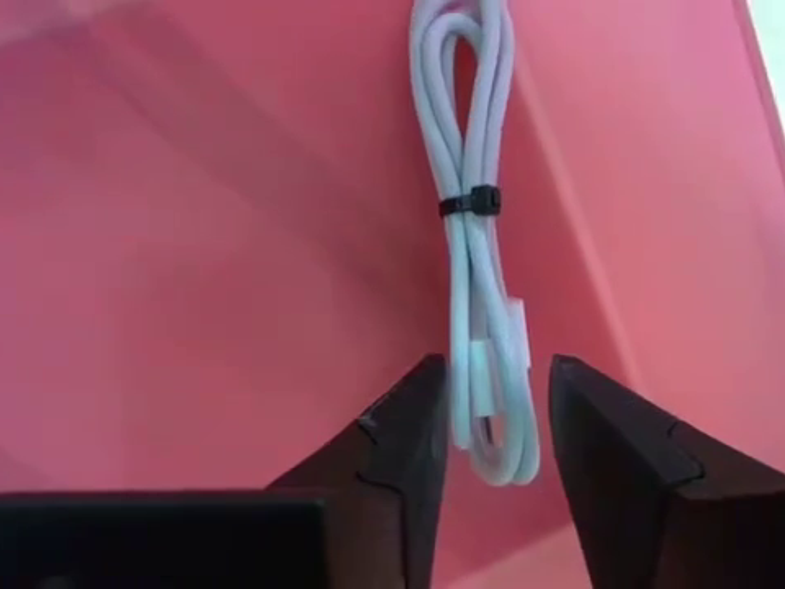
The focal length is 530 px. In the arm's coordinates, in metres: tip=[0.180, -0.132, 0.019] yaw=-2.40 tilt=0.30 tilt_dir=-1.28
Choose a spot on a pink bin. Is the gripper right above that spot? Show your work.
Pink bin: pixel (193, 251)
Going straight down, the gripper lands at: (506, 377)
Error right in the picture: about -0.070 m
Error up in the picture: about 0.025 m
Picture right, in the arm's axes = (cos(yaw), sin(yaw)) = (cos(-2.40), sin(-2.40)) = (-0.737, -0.675)
Picture up, in the arm's axes = (-sin(yaw), cos(yaw)) = (0.675, -0.737)
Move = error right * picture right + error up * picture up = -0.070 * (-0.737, -0.675) + 0.025 * (0.675, -0.737) = (0.068, 0.029) m
Target = tip + move = (0.180, -0.132) + (0.068, 0.029) = (0.248, -0.103) m
Distance to move = sqrt(0.068^2 + 0.029^2) = 0.074 m
Lined up (within 0.02 m)? 0.074 >= 0.02, so no
